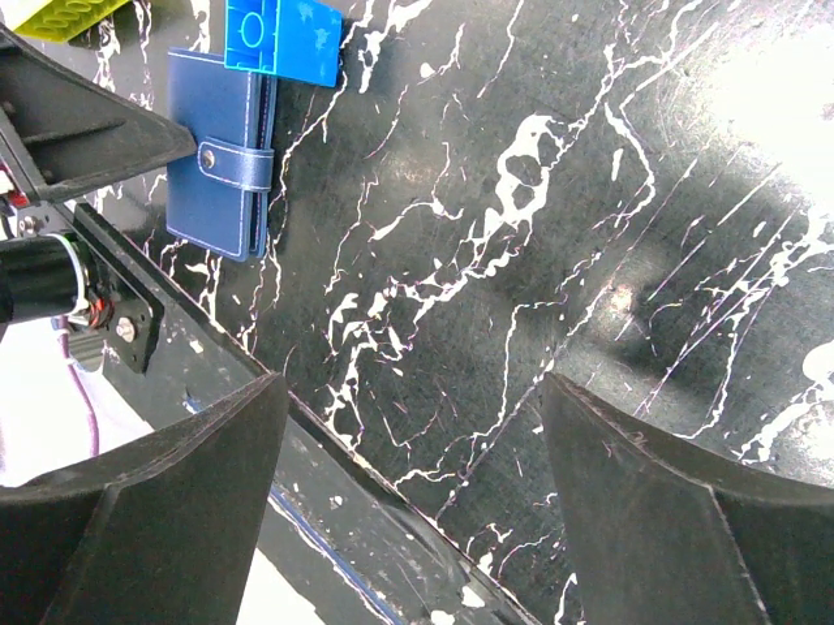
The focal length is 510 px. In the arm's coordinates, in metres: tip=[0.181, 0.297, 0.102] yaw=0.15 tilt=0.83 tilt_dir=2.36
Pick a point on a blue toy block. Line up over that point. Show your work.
Blue toy block: pixel (276, 38)
Going straight down, the gripper lands at: (524, 324)
Offset right in the picture: about -0.093 m
Offset up in the picture: about 0.116 m
Picture right, in the arm's axes = (cos(yaw), sin(yaw)) = (cos(0.15), sin(0.15)) = (0.989, 0.149)
Picture up, in the arm's axes = (-sin(yaw), cos(yaw)) = (-0.149, 0.989)
Move = offset right * picture right + offset up * picture up = -0.093 * (0.989, 0.149) + 0.116 * (-0.149, 0.989) = (-0.109, 0.101) m
Goal = tip + move = (0.181, 0.297) + (-0.109, 0.101) = (0.072, 0.398) m
Distance to move = sqrt((-0.109)^2 + 0.101^2) = 0.149 m
Lined up already (within 0.02 m)? 0.149 >= 0.02, so no
